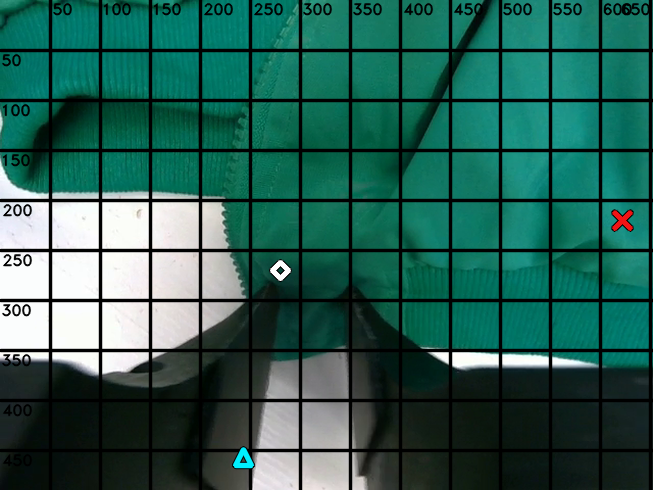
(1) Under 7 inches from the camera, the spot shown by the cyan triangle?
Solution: yes
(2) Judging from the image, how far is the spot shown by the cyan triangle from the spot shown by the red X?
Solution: approx. 4.7 inches
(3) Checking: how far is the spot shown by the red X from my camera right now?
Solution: approx. 4.5 inches
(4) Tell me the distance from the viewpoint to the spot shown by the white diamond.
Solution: approx. 5.2 inches
